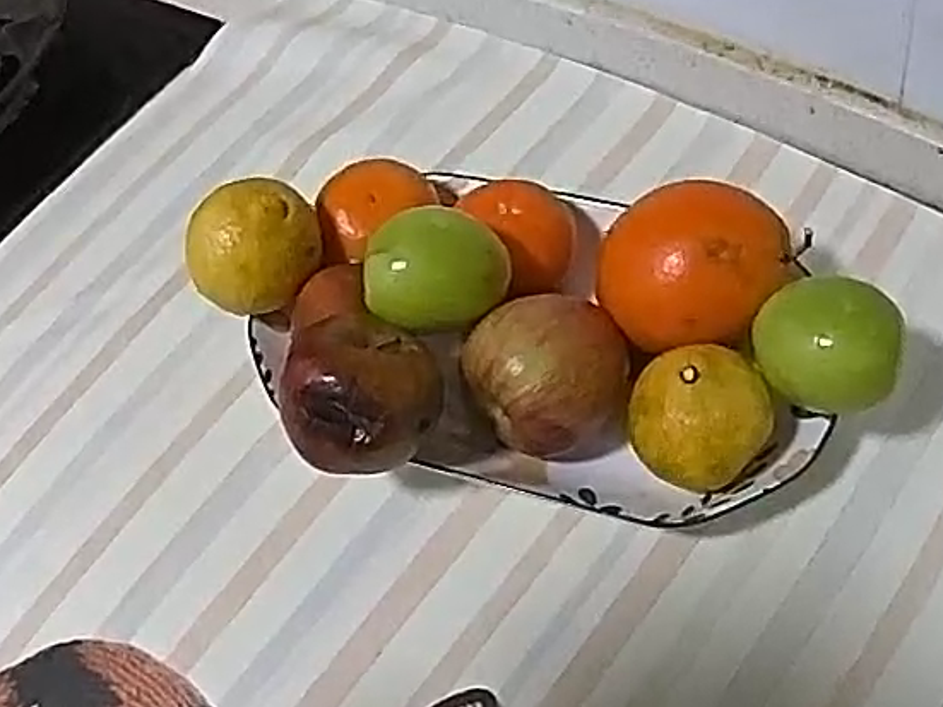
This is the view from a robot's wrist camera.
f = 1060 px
### Planning a pinch grasp: is the big orange seen at <685, 269> narrower than the 0.12 metres finger gap?
Yes.

### Tell me how wide the green apple seen at <827, 338> is. Report lengths in m. Use a full sentence.
To fit around the green apple seen at <827, 338>, the fingers should spread 0.059 metres.

### Give the depth of the plate seen at <610, 485> relative to the camera. Report lengths in m. Use a full sentence.
The estimated depth of the plate seen at <610, 485> from the camera is 0.440 metres.

